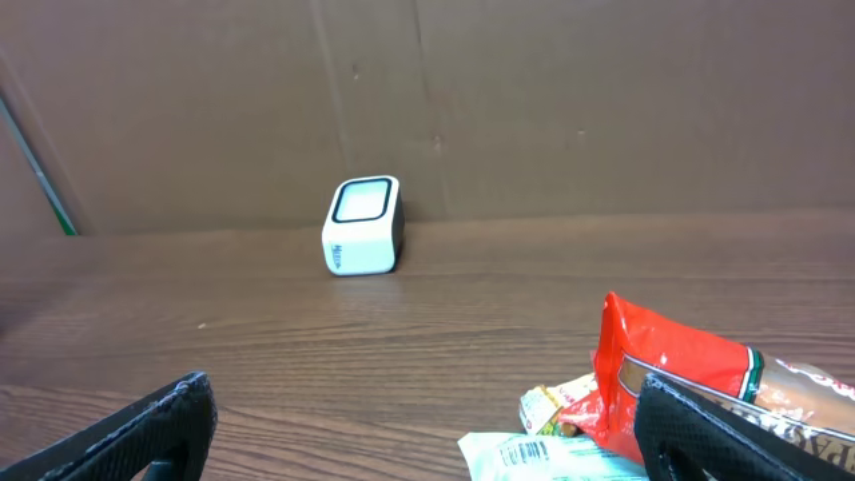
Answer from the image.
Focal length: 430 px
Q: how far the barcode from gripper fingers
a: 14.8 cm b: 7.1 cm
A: a
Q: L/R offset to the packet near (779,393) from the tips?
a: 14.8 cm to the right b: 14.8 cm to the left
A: a
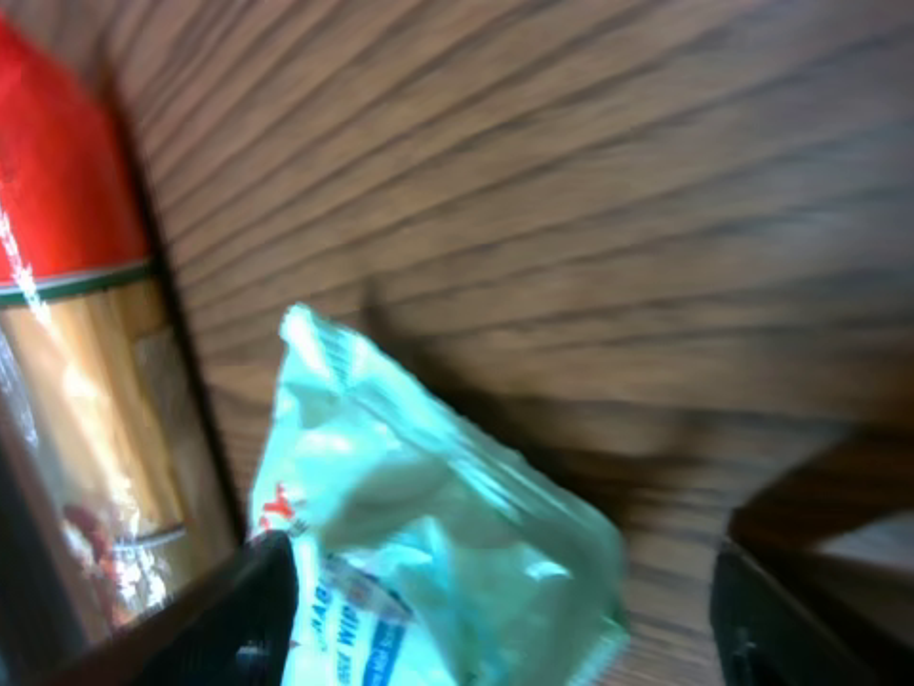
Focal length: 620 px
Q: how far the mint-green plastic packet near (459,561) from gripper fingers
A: 0.8 cm
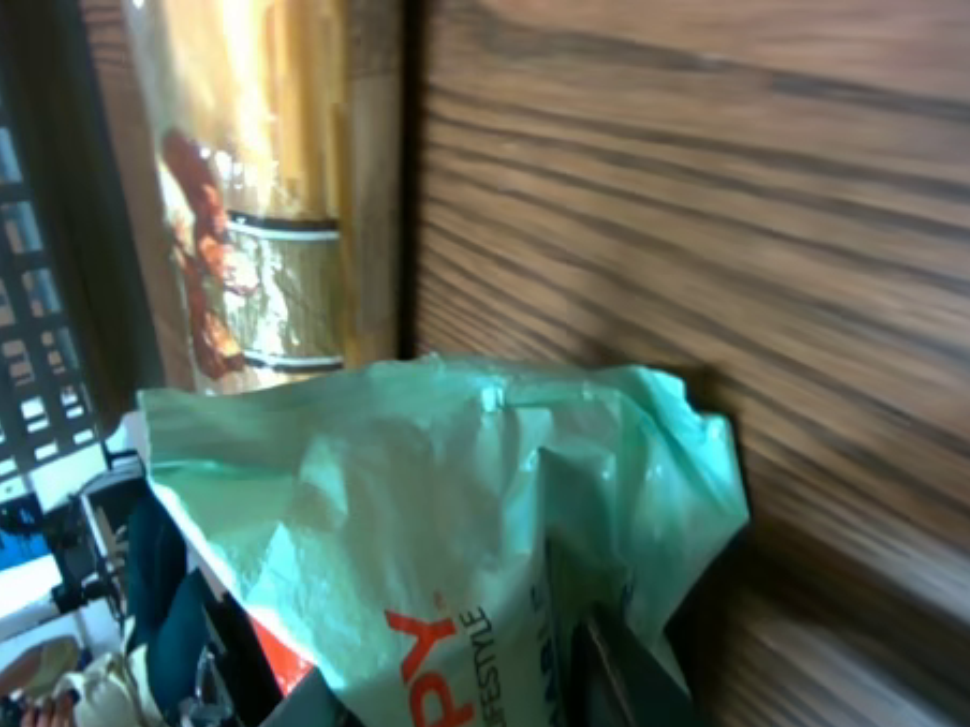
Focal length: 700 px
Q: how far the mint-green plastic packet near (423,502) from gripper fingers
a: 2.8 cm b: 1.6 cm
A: a
